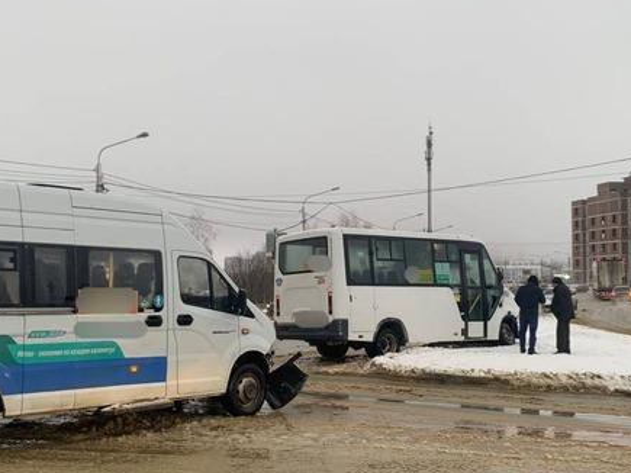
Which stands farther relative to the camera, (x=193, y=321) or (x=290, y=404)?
(x=290, y=404)

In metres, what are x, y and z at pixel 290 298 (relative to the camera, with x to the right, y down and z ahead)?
(-0.57, 1.42, 17.68)

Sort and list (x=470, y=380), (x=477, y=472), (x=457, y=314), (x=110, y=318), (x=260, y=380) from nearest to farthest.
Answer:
1. (x=477, y=472)
2. (x=110, y=318)
3. (x=260, y=380)
4. (x=470, y=380)
5. (x=457, y=314)

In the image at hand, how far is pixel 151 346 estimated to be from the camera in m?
9.11

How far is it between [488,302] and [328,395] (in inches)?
330

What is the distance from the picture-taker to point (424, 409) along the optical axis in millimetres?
11276

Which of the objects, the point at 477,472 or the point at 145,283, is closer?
the point at 477,472

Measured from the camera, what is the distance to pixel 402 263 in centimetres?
1811

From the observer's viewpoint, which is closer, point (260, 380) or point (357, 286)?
point (260, 380)

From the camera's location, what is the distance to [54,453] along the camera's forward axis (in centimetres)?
791

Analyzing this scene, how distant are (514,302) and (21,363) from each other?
1517cm

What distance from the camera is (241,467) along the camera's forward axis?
737cm

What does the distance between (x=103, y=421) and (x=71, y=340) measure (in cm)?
178

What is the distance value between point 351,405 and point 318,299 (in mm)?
5652

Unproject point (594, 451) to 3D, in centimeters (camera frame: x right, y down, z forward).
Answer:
(297, 231, 839)

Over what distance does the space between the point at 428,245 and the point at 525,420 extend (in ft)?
27.9

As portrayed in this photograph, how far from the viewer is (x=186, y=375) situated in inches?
374

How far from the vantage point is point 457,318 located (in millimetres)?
19110

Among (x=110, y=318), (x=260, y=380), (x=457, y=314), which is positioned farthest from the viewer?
(x=457, y=314)

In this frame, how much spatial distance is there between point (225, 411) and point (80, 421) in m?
1.93

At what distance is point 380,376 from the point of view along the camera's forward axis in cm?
1545

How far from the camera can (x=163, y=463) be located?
7535 millimetres

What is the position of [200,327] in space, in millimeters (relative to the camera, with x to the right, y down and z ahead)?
(-1460, 1156, 9731)
